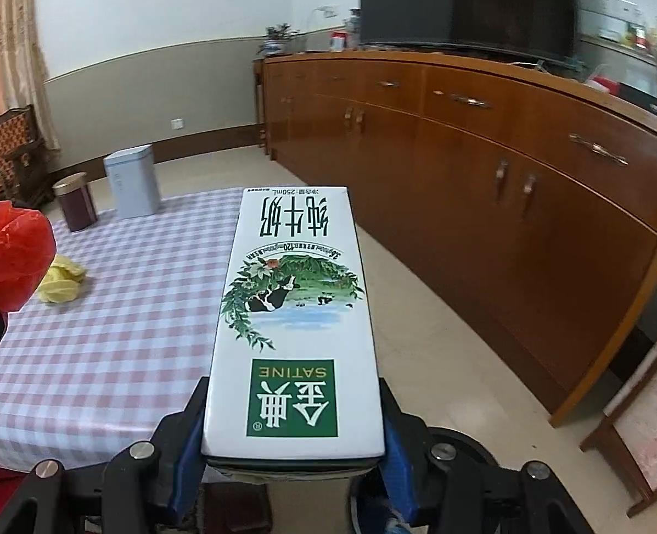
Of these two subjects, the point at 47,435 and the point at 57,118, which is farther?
the point at 57,118

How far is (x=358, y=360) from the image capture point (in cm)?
9.9

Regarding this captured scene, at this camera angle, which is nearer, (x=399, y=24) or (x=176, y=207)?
(x=176, y=207)

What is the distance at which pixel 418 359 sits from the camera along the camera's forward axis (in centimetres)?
87.4

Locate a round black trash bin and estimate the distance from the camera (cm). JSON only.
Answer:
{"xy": [376, 519], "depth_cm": 44.3}

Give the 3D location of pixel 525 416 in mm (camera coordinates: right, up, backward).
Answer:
(530, -371, -711)

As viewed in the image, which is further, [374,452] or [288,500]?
[288,500]

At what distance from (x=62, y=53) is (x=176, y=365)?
9.358ft

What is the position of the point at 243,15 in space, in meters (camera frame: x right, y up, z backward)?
(-0.594, 2.045, -2.089)

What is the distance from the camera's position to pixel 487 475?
0.07 metres

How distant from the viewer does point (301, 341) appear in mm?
103

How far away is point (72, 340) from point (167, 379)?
0.14m

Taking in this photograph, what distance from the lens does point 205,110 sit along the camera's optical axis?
7.854 ft

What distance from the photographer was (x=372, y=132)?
47.09 inches

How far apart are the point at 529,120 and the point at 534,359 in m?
0.59

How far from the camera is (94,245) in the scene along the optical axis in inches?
18.37

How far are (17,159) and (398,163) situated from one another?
2285mm

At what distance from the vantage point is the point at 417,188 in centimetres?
106.0
